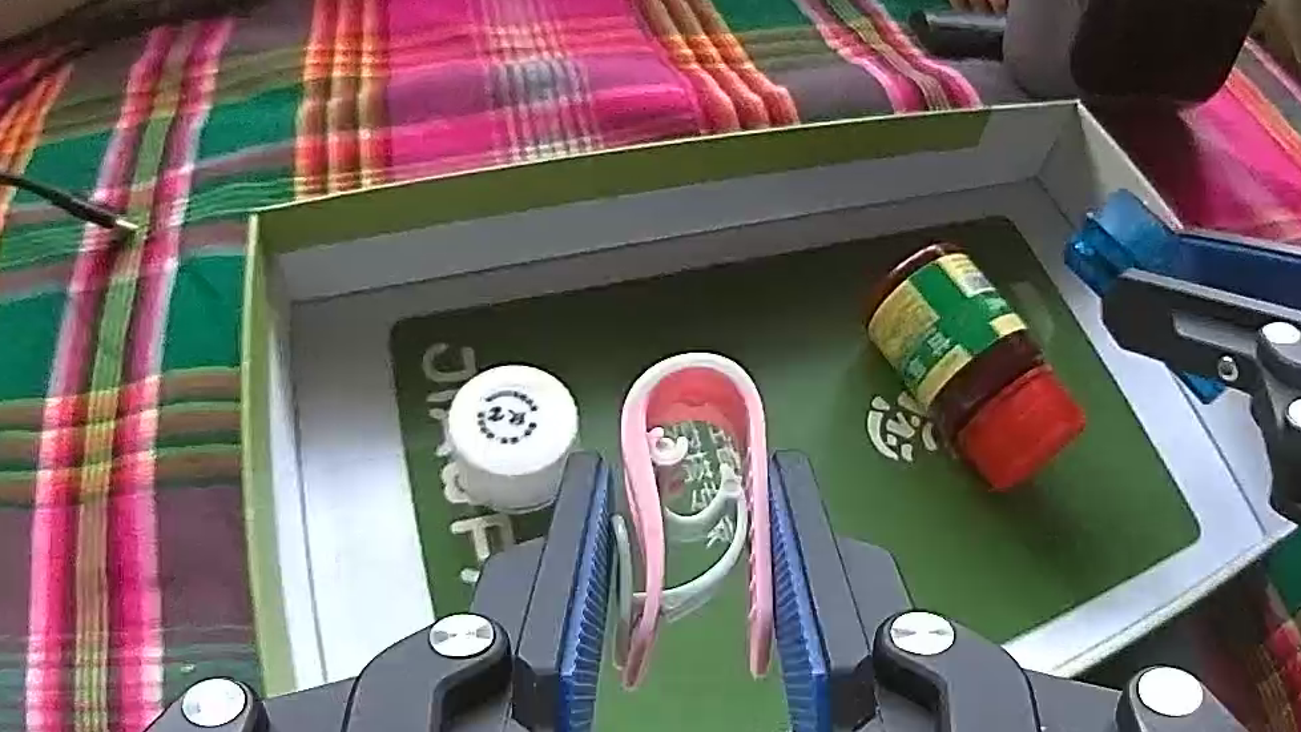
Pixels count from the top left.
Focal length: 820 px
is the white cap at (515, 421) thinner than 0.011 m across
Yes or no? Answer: No.
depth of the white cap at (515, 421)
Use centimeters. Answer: 16.3 cm.
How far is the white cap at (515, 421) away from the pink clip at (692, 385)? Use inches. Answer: 2.2 in.
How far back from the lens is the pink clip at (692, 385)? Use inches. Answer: 4.8 in.
